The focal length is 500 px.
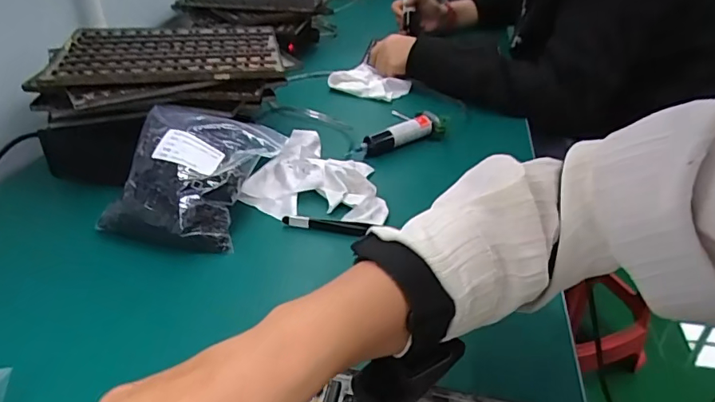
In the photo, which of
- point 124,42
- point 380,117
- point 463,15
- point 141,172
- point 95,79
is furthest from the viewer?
point 463,15

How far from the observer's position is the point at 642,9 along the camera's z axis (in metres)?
0.782

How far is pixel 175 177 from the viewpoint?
451 millimetres

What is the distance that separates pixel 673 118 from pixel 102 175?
1.781 feet

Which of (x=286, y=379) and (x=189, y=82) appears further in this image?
(x=189, y=82)

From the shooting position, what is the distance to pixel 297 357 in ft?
0.735

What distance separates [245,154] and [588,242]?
33.8cm

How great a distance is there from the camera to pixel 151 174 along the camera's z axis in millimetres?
457

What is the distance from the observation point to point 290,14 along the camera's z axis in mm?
866

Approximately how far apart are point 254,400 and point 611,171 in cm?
21.6

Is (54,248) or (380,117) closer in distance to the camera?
(54,248)

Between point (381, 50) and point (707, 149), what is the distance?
0.637m

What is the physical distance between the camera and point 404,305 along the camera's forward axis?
24.8cm

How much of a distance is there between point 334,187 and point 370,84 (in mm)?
297

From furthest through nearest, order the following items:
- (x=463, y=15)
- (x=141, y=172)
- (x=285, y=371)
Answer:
(x=463, y=15) → (x=141, y=172) → (x=285, y=371)

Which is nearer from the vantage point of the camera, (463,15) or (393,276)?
(393,276)

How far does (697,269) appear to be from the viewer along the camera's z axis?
0.246 m

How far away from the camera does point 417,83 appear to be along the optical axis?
30.31 inches

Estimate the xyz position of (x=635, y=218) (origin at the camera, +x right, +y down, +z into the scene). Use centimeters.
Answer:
(14.2, 0.9, 25.6)

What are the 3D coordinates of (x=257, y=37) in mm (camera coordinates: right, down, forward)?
(-131, -214, 652)

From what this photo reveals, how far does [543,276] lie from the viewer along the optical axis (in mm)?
276

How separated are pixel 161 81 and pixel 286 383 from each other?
0.405m

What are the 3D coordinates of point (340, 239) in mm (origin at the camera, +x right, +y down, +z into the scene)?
(-16, 36, 471)
